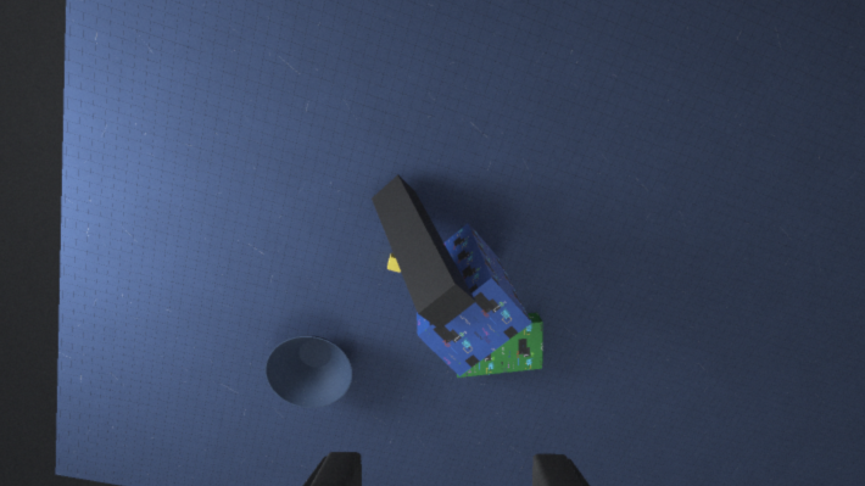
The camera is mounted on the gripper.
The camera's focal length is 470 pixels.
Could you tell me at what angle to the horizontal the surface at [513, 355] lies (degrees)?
approximately 0°
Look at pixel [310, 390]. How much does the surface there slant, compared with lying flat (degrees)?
approximately 55°
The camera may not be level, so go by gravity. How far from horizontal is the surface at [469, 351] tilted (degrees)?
approximately 0°
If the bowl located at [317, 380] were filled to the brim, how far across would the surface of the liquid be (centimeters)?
approximately 12.1 cm
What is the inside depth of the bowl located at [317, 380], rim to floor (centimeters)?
approximately 5.3 cm
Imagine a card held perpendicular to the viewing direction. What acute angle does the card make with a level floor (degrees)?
approximately 19°
